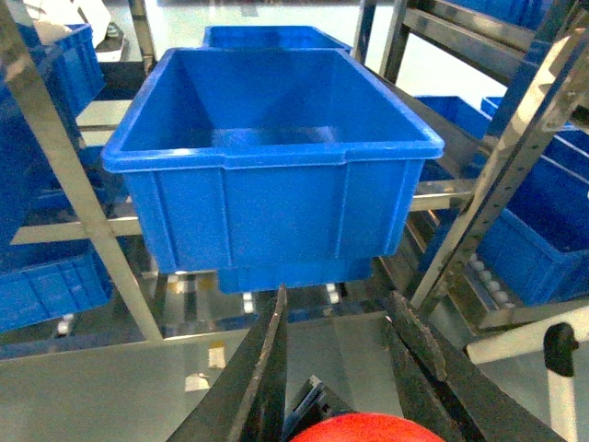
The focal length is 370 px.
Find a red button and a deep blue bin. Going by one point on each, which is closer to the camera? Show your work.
Red button: at (363, 429), depth ≈ 6.3 cm
Deep blue bin: at (276, 174), depth ≈ 38.4 cm
Compare the depths: 6.3 < 38.4
Answer: red button
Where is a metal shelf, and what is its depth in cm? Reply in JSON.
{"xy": [73, 184], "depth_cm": 48.7}
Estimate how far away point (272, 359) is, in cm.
8.0
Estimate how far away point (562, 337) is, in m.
0.719
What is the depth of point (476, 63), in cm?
82.9
